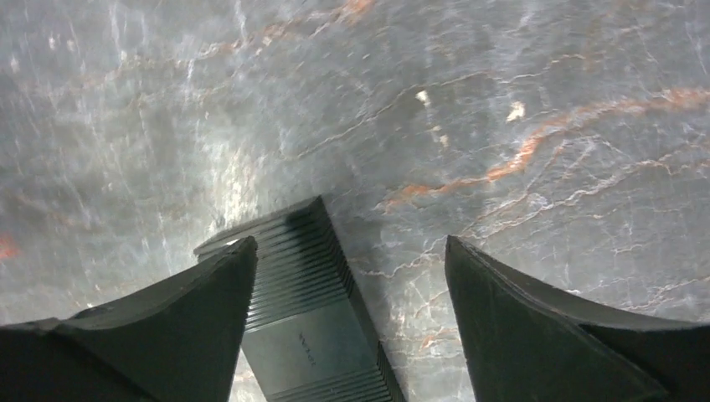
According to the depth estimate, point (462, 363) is 8.2 in from the camera.
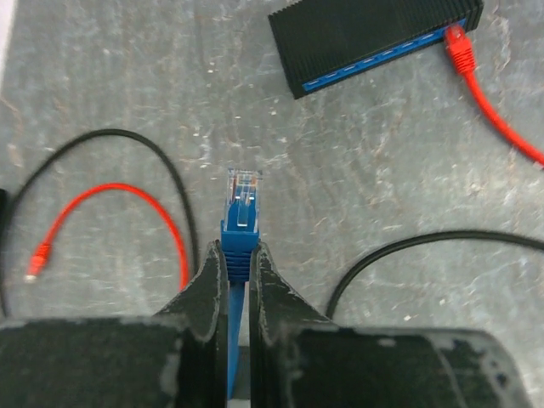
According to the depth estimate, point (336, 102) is 11.9 in from the camera.
